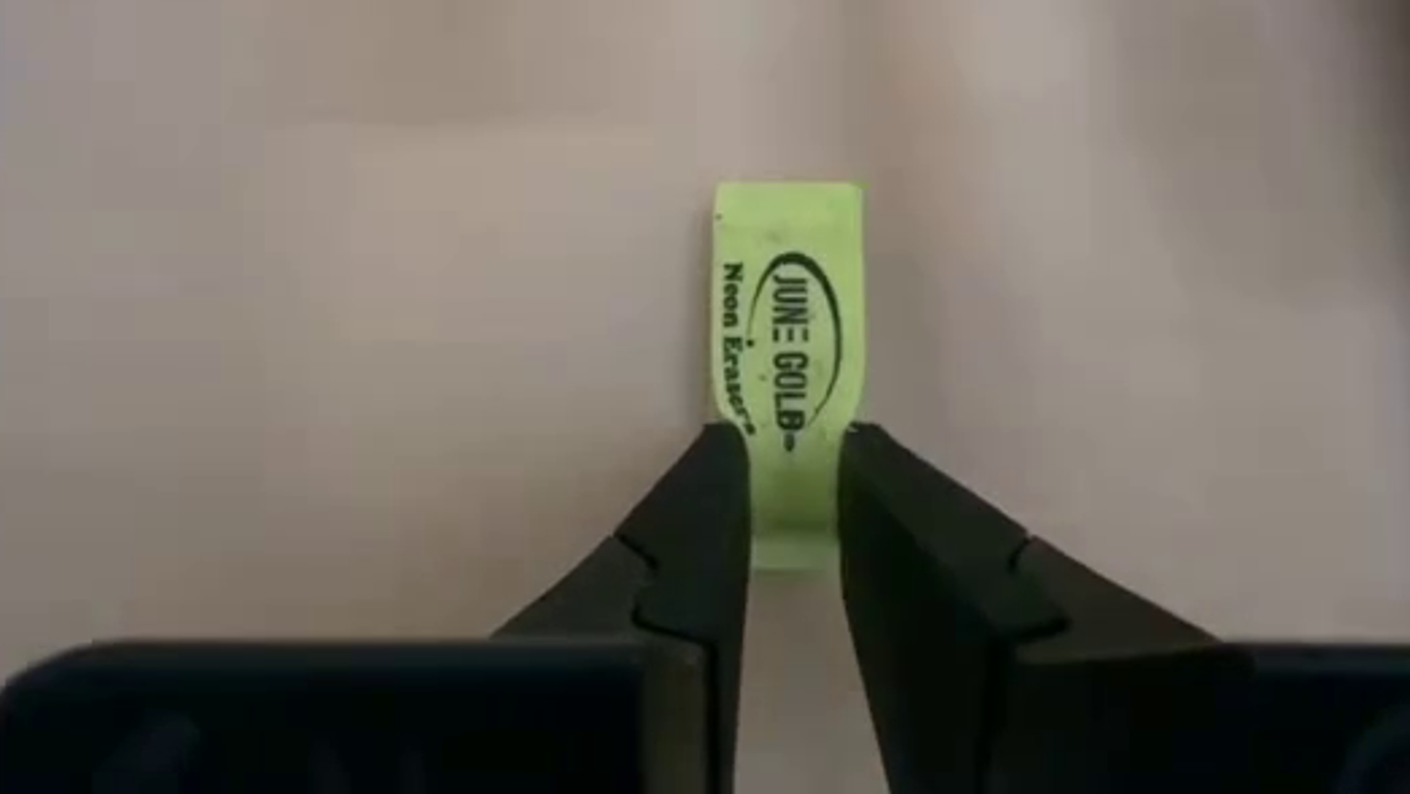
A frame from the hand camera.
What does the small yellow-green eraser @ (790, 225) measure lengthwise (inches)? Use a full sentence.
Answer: The span of the small yellow-green eraser @ (790, 225) along its longest direction is 1.7 inches.
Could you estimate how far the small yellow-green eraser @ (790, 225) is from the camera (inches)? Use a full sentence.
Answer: Judging by eye, the small yellow-green eraser @ (790, 225) is 4.0 inches from the camera.
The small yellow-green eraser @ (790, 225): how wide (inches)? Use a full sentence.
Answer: The real-world width of the small yellow-green eraser @ (790, 225) is close to 0.7 inches.
